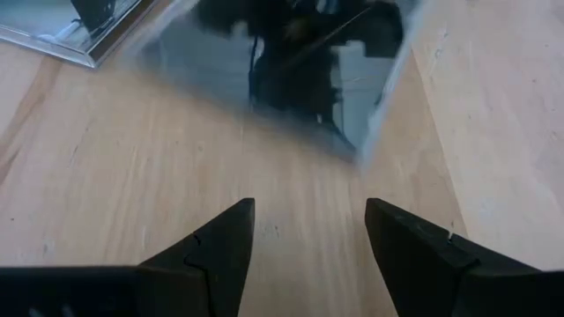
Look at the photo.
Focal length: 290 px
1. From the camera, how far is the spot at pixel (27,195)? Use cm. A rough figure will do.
11 cm
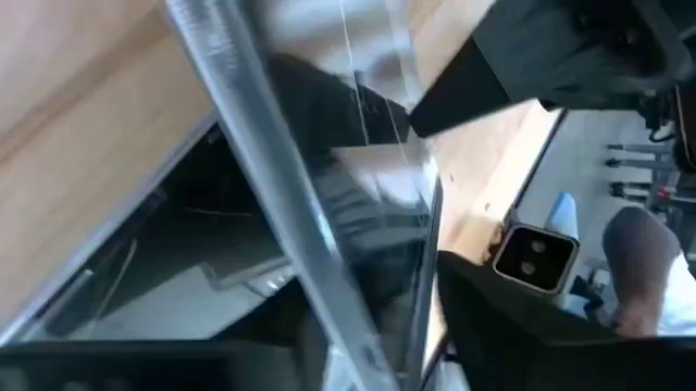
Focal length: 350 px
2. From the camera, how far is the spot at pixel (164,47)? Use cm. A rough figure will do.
11 cm
